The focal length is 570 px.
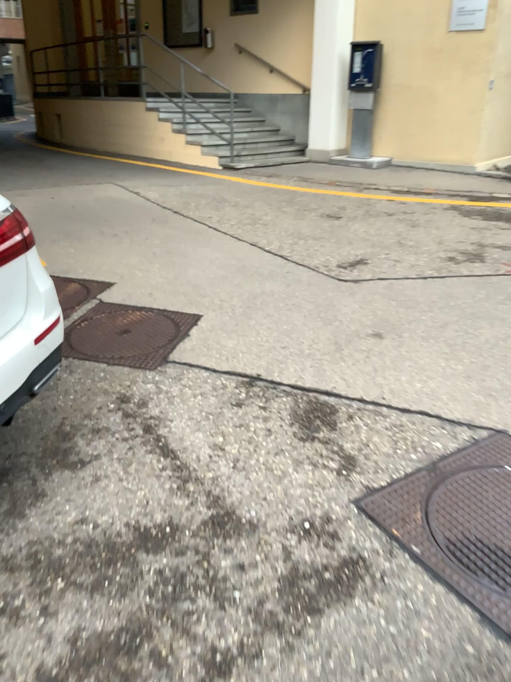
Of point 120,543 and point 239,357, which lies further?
point 239,357

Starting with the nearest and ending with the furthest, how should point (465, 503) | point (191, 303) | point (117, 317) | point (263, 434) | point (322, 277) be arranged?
point (465, 503) → point (263, 434) → point (117, 317) → point (191, 303) → point (322, 277)

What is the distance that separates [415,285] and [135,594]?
3.05 m

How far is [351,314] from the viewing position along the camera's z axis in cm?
355

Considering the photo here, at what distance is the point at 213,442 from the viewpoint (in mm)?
2330

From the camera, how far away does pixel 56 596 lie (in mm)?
1628

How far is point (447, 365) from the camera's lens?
2947 millimetres

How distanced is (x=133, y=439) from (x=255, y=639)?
1.03 meters

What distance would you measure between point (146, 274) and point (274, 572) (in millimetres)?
2786

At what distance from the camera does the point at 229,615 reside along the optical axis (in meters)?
1.58

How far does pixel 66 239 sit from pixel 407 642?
412 cm

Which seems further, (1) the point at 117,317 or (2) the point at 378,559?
(1) the point at 117,317

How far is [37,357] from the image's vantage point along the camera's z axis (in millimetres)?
1960

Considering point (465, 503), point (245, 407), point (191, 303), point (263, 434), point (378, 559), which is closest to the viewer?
point (378, 559)

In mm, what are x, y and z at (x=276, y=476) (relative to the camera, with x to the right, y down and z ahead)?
(84, 538, 2131)

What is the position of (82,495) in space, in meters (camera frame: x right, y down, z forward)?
(-0.61, 0.58, 2.03)

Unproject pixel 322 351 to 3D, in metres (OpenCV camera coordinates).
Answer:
(0.36, 0.10, 3.06)

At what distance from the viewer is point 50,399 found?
2598 mm

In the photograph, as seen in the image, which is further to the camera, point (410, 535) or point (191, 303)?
point (191, 303)

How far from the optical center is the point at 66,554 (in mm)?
1775

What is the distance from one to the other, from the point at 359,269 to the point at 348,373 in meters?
1.69

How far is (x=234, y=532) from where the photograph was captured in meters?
1.87

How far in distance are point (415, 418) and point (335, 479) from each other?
58 cm
